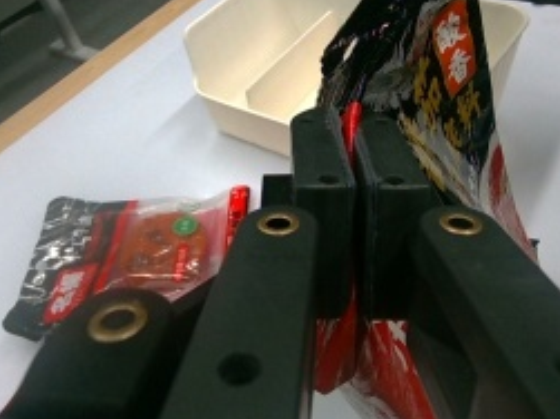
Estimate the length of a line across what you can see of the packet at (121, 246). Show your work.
Actual span ≈ 15.6 cm
Edge pixels: (27, 274), (246, 211)
Apparent span = √((246 - 27)² + (274 - 211)²) = 228 px
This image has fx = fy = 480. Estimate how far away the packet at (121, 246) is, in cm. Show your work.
Depth = focal length · actual span / apparent span = 480 · 15.6 / 228 = 32.8 cm
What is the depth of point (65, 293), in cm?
31.8
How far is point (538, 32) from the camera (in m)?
0.473
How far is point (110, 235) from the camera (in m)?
0.346
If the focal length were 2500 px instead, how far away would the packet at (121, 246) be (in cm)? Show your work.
Depth = focal length · actual span / apparent span = 2500 · 15.6 / 228 = 171.1 cm
